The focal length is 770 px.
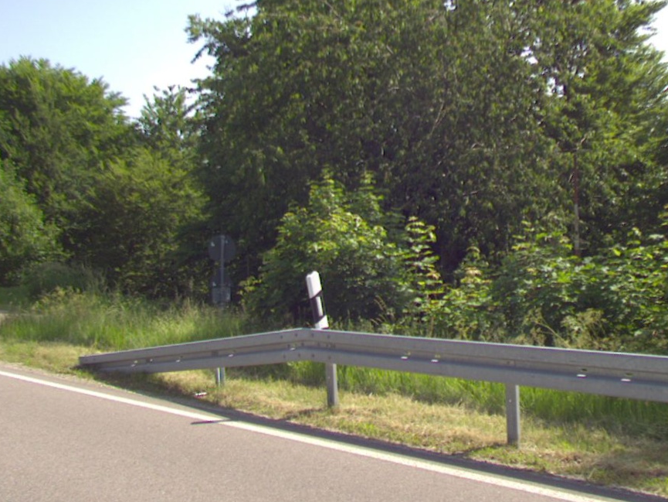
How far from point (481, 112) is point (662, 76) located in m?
16.4

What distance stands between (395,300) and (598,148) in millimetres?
13860

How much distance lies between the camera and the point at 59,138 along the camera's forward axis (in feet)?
170

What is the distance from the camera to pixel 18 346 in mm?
12889

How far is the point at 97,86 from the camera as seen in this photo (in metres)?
59.6

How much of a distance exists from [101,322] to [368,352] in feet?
27.7

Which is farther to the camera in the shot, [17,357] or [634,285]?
[17,357]

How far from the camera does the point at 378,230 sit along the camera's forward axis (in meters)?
12.2

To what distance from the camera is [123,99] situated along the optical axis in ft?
196

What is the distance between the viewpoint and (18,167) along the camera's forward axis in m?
53.4

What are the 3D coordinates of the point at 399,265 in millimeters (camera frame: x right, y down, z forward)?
(912, 197, 10663)

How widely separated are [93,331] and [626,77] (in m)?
19.8

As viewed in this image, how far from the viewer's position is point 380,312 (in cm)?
1095

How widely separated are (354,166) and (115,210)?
102 ft

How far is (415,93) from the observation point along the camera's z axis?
2057 cm

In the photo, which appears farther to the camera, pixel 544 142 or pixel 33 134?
pixel 33 134

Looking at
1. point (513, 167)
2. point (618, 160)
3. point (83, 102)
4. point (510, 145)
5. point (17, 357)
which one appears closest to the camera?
point (17, 357)

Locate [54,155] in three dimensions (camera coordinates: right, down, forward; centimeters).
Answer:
(-1840, -607, 5128)

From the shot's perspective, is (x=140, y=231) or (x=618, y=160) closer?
(x=618, y=160)

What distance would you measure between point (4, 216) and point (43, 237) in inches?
251

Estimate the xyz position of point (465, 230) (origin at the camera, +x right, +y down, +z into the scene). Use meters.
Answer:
(3.68, -0.56, 21.40)

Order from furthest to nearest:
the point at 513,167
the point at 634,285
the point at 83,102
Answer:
1. the point at 83,102
2. the point at 513,167
3. the point at 634,285

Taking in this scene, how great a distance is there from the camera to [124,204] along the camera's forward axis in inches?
1909
